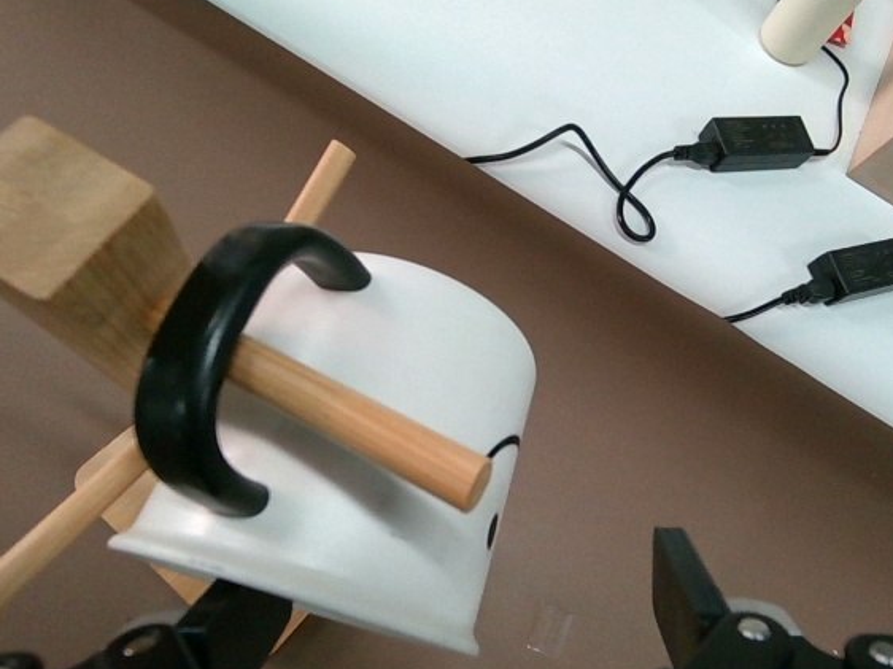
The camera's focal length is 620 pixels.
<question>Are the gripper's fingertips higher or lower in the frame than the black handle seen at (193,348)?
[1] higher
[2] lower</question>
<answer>2</answer>
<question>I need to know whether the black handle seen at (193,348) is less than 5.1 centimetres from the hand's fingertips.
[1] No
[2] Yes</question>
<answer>1</answer>
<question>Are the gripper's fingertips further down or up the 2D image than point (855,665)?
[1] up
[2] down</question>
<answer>1</answer>
